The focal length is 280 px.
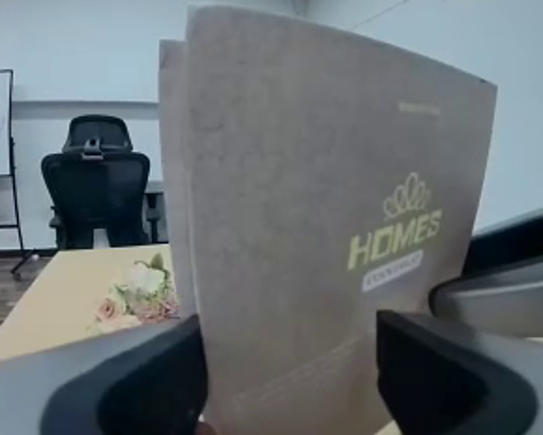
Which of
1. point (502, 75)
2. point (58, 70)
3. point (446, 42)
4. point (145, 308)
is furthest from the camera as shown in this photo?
point (58, 70)

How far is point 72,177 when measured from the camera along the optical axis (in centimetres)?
115.1

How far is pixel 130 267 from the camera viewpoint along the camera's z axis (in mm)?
640

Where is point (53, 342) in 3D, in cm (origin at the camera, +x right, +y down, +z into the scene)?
(-32.1, 19.2, 35.4)

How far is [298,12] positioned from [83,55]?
2238 mm

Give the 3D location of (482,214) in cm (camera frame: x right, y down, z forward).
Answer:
(113.0, 1.4, 130.2)

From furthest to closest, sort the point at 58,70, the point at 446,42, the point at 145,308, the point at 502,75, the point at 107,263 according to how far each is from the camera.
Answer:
the point at 58,70 → the point at 446,42 → the point at 502,75 → the point at 107,263 → the point at 145,308

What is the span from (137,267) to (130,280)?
0.112 ft

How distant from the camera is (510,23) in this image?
928mm

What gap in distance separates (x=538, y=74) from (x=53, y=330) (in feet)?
6.073

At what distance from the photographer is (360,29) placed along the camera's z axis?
1906 mm

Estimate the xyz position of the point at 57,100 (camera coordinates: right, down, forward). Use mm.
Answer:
(-1920, -973, 2044)

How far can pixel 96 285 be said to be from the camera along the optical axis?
53.7 centimetres

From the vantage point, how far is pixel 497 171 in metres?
1.189

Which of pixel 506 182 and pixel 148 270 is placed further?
pixel 506 182

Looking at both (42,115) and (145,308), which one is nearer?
(145,308)

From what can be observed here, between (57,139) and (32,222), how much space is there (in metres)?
0.813

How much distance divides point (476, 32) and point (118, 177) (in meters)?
2.014

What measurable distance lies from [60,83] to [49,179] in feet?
5.218

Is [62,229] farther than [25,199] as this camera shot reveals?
No

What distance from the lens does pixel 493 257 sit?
0.167 metres

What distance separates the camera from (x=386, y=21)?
65.30 inches

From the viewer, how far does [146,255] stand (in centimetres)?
71.4
